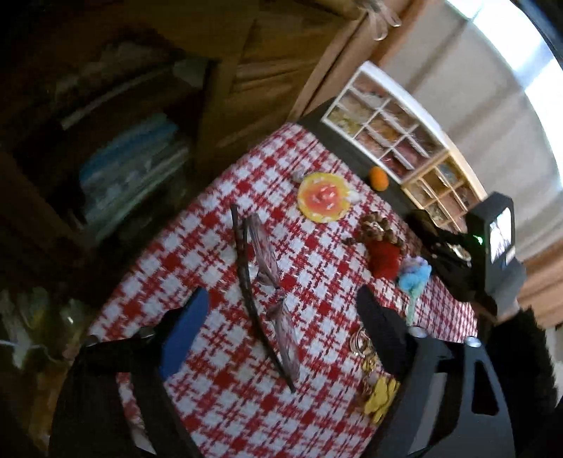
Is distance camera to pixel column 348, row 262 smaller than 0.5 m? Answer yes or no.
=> yes
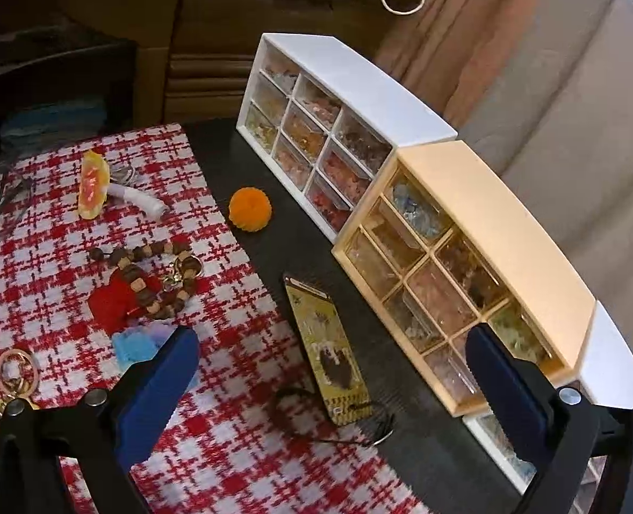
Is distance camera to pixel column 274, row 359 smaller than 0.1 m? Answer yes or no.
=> no
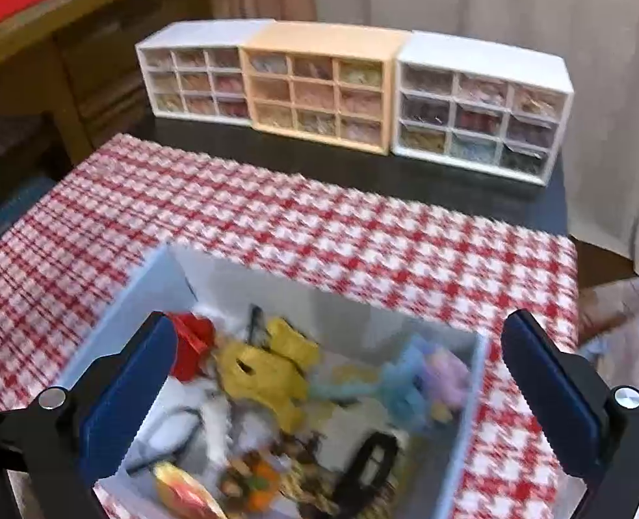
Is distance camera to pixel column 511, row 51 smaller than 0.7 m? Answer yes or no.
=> yes
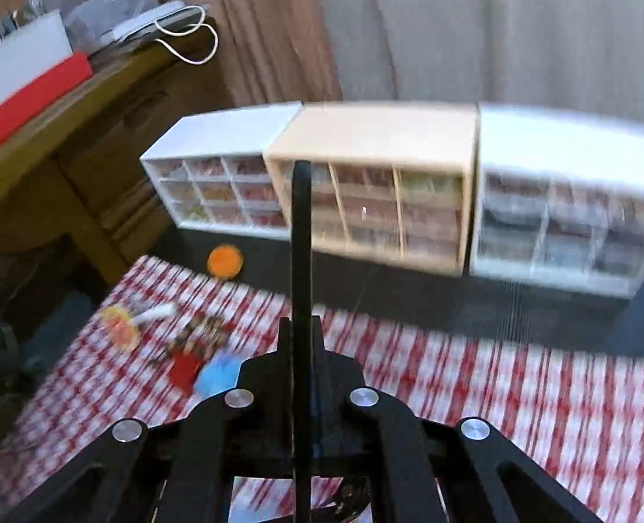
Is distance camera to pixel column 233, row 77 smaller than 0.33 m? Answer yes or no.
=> no
